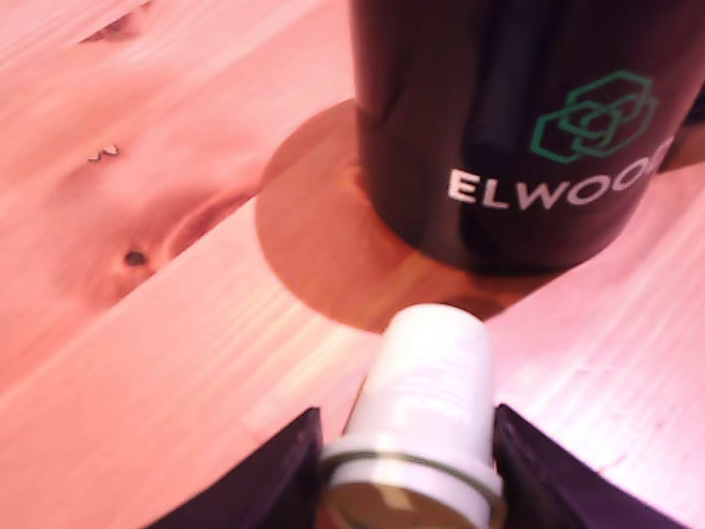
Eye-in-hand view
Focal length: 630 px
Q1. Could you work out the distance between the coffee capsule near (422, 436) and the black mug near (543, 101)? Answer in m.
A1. 0.064

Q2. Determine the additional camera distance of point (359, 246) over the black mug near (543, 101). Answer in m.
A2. 0.057

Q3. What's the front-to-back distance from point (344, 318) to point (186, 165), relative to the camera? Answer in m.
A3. 0.030

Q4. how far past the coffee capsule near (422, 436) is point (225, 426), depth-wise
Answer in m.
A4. 0.051

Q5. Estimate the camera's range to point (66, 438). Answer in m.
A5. 0.147

